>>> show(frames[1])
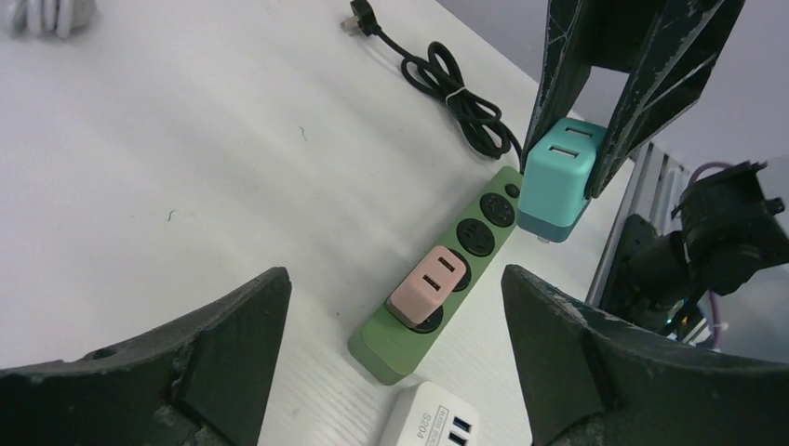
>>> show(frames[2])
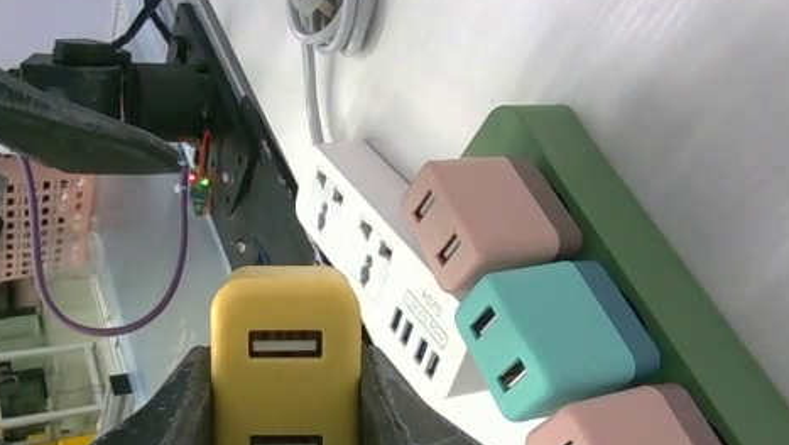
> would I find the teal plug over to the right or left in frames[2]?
right
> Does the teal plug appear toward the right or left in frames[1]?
right
